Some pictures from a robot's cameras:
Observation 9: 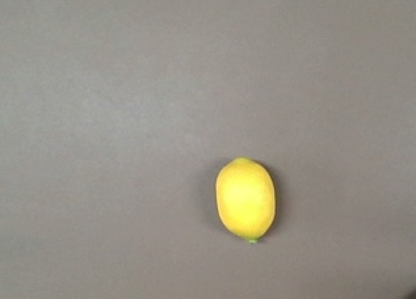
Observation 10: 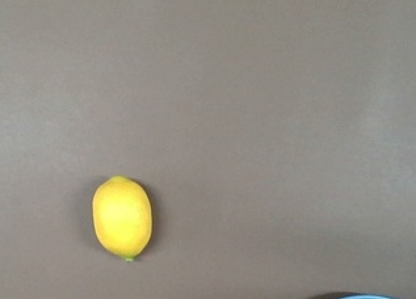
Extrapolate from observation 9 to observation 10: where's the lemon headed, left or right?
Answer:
left
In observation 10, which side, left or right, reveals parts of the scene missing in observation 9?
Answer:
right
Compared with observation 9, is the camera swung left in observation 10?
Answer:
no
